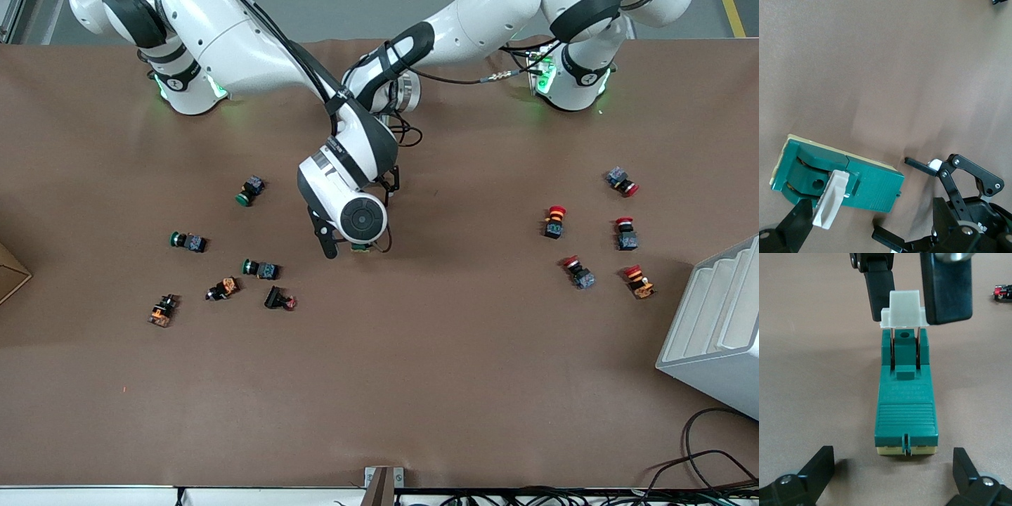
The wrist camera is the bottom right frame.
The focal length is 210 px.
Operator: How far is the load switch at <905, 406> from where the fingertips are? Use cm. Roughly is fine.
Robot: Around 5cm to the load switch at <905, 406>.
